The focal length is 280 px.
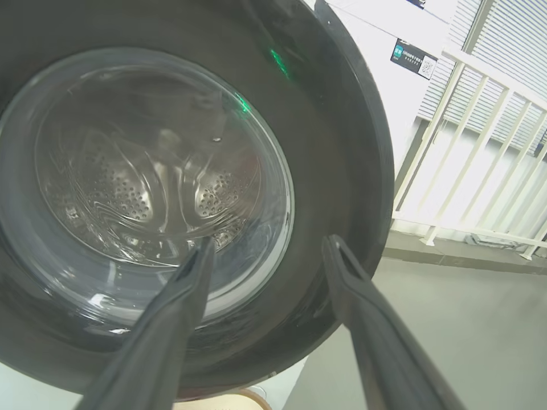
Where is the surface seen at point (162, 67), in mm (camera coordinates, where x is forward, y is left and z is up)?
(247, 101, 126)

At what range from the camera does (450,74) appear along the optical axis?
4.109ft

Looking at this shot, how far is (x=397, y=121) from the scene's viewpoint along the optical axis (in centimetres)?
35.1

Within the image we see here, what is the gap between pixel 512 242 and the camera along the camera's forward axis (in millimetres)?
1813

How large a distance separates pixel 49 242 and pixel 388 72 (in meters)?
0.441

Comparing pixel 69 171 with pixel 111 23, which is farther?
pixel 69 171

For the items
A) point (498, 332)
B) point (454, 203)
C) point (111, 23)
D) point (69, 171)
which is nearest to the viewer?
point (111, 23)

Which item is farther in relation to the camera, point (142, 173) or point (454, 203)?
point (454, 203)

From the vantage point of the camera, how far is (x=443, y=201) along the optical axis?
157.7 cm

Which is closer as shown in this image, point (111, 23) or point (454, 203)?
point (111, 23)

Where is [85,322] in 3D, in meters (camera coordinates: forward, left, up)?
(0.325, 0.225, -0.141)

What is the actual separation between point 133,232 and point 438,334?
3.713 ft

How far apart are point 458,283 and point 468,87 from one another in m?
0.983

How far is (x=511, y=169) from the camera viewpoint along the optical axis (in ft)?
5.072

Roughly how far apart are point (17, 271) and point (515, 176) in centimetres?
216.7

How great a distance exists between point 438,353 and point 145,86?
1.134 m

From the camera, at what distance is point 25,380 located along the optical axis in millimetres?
359

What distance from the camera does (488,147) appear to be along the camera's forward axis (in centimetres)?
148.4

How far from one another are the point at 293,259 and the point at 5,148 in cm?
31.5

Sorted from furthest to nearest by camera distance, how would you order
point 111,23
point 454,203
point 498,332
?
point 454,203, point 498,332, point 111,23

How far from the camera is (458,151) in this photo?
4.765 feet

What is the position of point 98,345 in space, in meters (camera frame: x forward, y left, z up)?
(0.322, 0.207, -0.167)

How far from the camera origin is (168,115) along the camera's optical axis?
290 millimetres
